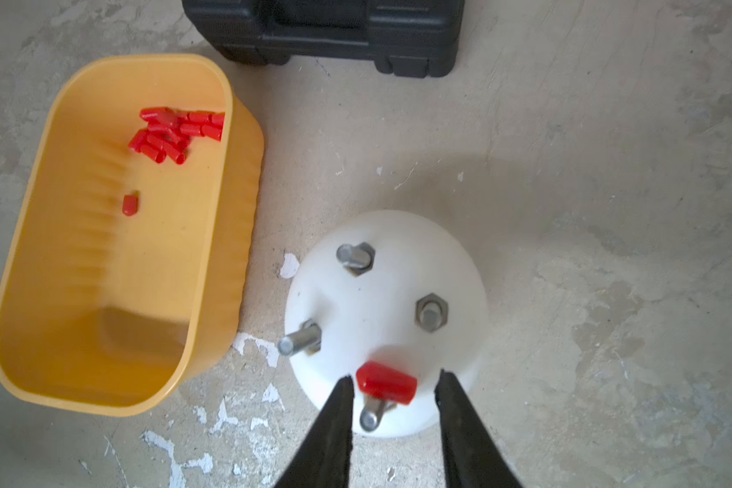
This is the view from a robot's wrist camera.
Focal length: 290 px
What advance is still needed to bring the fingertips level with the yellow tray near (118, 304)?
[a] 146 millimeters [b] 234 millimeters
a

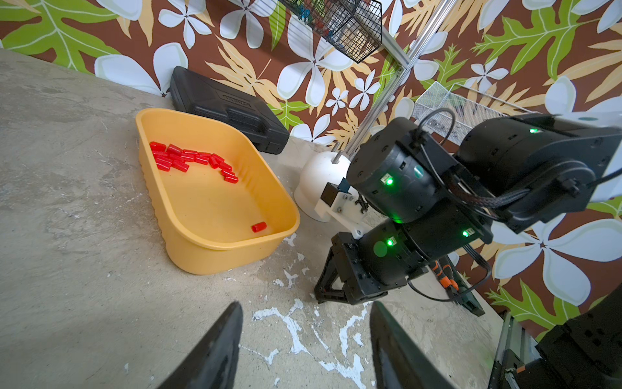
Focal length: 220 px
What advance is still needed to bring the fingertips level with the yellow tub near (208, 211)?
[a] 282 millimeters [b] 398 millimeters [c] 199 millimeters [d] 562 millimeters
c

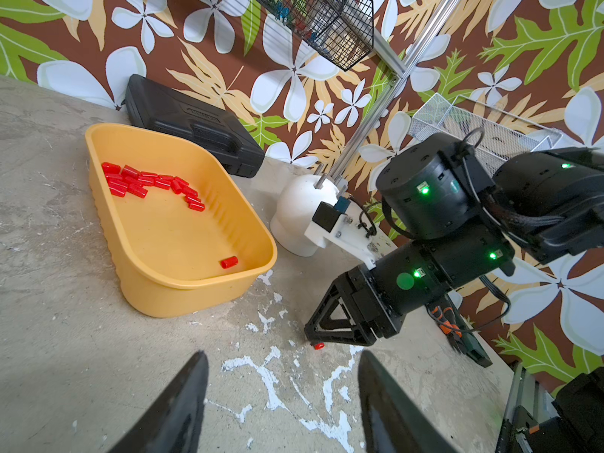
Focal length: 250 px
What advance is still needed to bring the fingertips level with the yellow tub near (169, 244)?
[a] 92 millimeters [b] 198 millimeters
b

